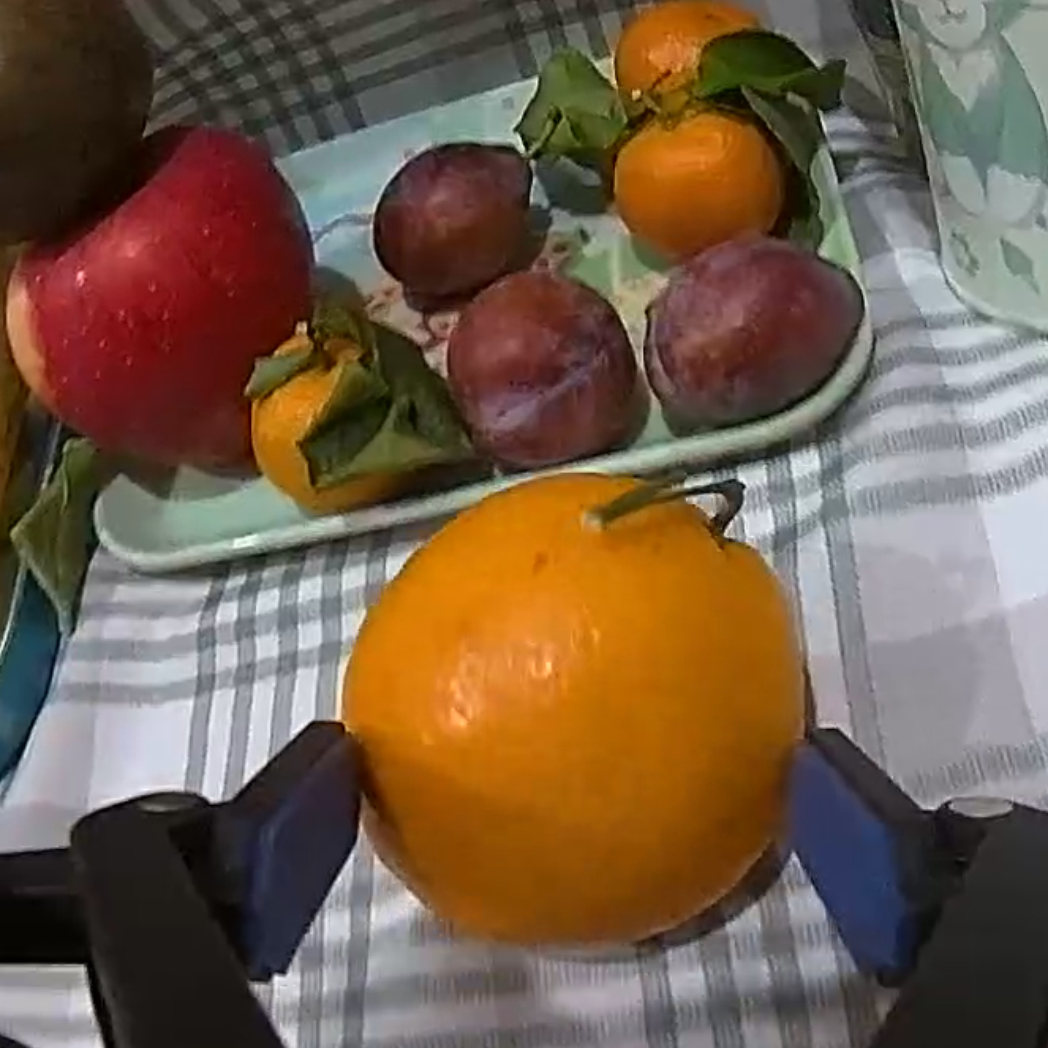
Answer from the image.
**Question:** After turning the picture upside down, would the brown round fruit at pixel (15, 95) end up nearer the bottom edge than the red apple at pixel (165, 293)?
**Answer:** yes

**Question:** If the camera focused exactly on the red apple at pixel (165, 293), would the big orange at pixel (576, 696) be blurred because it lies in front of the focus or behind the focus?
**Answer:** in front of the focus

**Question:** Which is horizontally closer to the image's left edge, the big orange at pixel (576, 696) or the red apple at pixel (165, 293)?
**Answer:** the red apple

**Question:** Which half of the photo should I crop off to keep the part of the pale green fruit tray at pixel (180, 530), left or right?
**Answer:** right

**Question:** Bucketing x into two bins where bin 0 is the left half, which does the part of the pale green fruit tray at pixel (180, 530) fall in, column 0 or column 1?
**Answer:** column 0

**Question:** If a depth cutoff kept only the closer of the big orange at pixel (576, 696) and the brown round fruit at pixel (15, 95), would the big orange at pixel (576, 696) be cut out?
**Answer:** no

